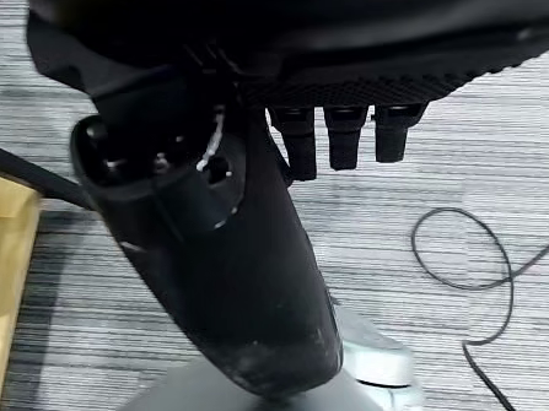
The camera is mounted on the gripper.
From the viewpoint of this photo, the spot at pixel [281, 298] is 9.2 centimetres away.
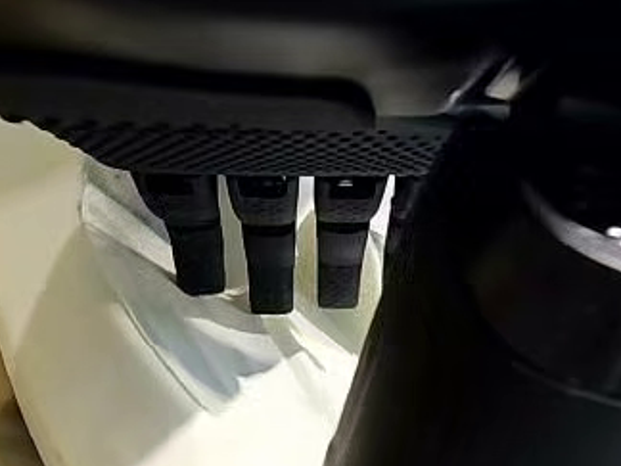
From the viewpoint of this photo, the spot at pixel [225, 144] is 7.9 centimetres away.
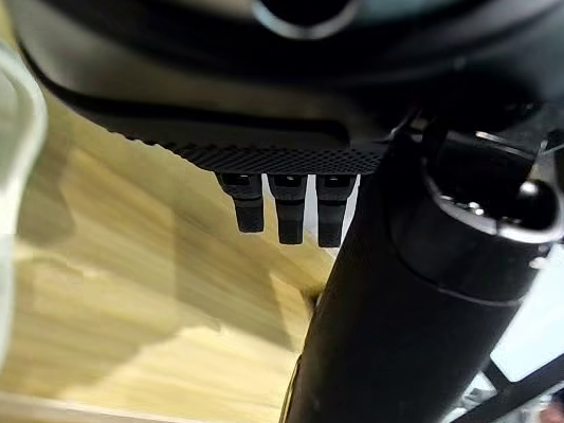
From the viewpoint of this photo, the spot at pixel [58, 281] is 24.5 centimetres away.
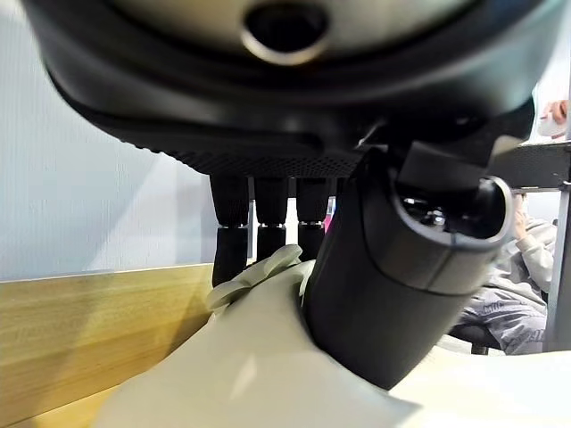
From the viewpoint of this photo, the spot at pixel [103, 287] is 16.8 centimetres away.
